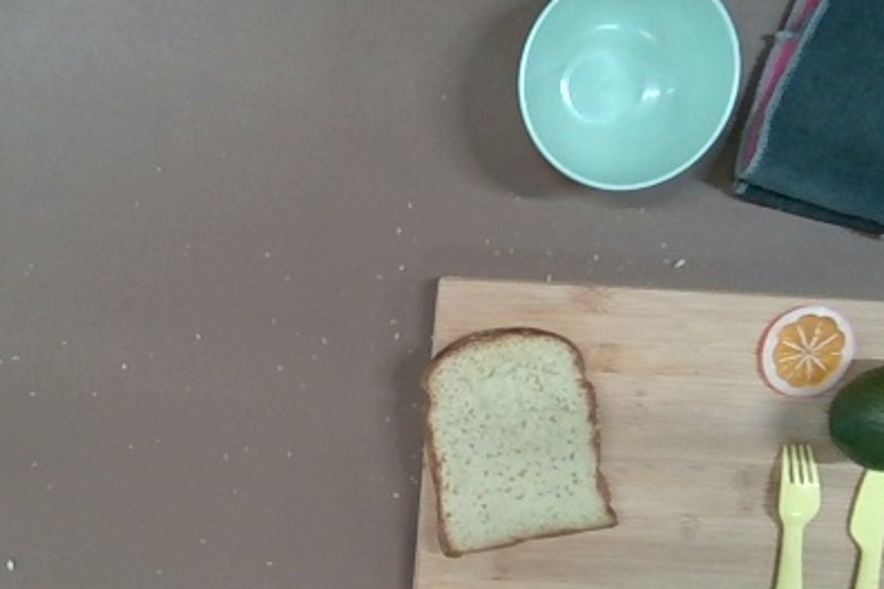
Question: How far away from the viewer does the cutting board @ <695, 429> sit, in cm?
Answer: 55.8

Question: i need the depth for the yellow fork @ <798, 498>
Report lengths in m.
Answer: 0.554

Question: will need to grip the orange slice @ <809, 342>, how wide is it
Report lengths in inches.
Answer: 2.3

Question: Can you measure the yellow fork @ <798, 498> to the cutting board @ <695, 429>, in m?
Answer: 0.079

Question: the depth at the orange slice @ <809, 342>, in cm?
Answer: 53.5

